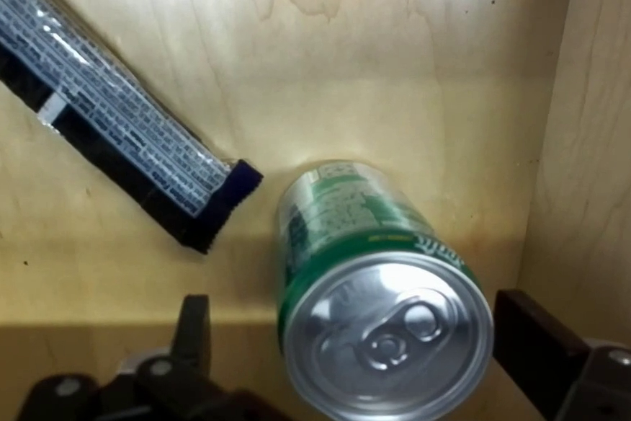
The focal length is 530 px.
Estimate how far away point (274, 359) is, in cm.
26.1
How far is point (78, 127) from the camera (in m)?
0.20
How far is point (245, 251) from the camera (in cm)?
23.9
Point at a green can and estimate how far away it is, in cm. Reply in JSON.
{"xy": [383, 323], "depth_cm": 13.9}
